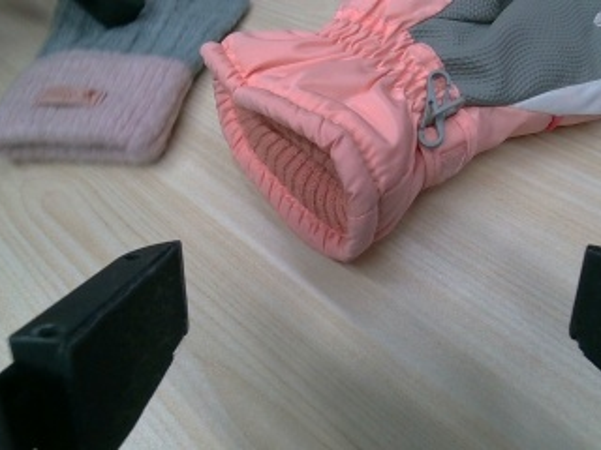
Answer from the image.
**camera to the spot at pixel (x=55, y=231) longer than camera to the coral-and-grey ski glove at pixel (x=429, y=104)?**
yep

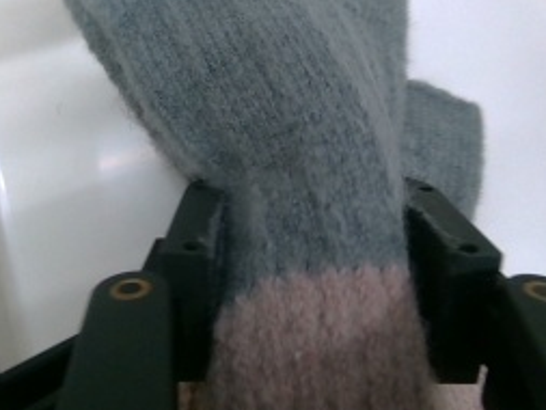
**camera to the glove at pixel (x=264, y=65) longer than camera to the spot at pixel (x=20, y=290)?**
nope

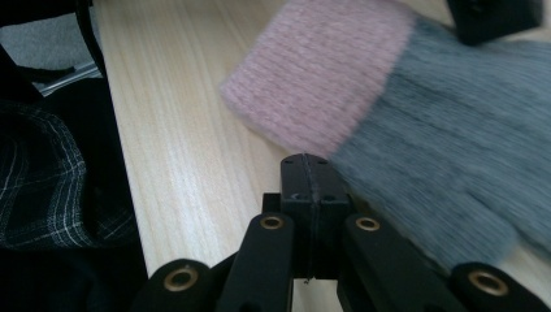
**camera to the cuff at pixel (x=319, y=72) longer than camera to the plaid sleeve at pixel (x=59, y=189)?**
nope

